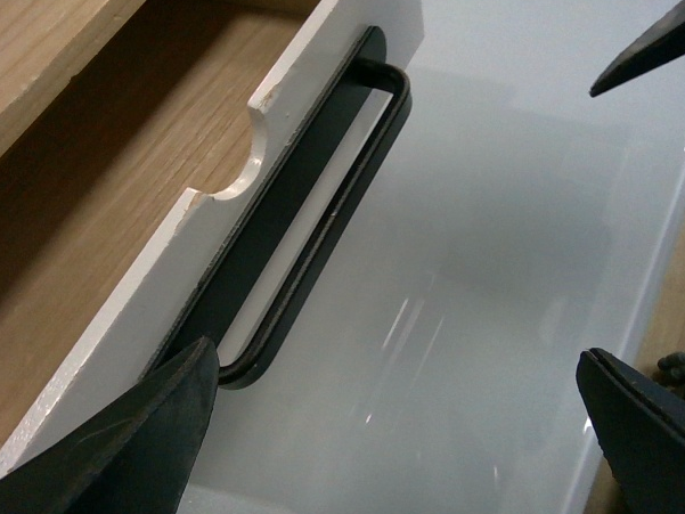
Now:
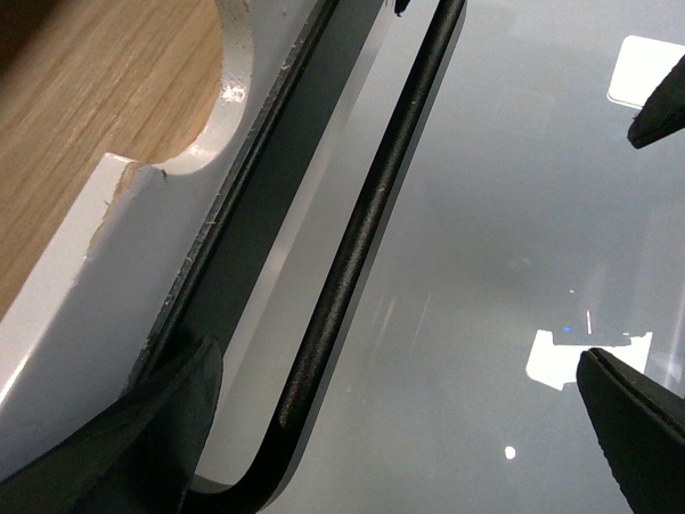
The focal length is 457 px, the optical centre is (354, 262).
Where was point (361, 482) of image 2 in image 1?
[350, 450]
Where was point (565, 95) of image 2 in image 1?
[550, 156]
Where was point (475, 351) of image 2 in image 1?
[451, 356]
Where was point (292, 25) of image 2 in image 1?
[293, 121]
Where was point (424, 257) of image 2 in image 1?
[419, 280]
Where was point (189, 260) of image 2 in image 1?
[223, 246]
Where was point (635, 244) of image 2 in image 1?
[594, 279]
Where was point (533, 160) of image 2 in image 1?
[517, 207]
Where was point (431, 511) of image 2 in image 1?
[401, 477]
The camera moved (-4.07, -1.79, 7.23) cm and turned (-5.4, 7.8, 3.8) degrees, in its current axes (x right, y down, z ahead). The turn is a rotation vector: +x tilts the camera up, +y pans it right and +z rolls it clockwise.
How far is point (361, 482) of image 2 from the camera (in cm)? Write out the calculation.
Match in image 1: (350, 450)
Lens distortion: small
Without the rotation = (350, 450) rotated by (5.4, -7.8, -3.8) degrees = (299, 405)
Parallax in y = 405 - 482 = -77 px
Pixels from centre = 405 - 262 = 143 px
Depth = (focal length * move down - pixels from centre * move ahead) / parallax = (457 * (-1.79) - 143 * 7.23) / (-77) = (-818.03 - 1033.89) / (-77) = -1851.92 / (-77) = 24.1 cm
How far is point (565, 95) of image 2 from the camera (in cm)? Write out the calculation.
Match in image 1: (550, 156)
Lens distortion: small
Without the rotation = (550, 156) rotated by (5.4, -7.8, -3.8) degrees = (476, 105)
Parallax in x = 476 - 565 = -89 px
Pixels from centre = 476 - 354 = 122 px
Depth = (focal length * move right - pixels from centre * move ahead) / parallax = (457 * (-4.07) - 122 * 7.23) / (-89) = (-1859.99 - 882.06) / (-89) = -2742.05 / (-89) = 30.8 cm
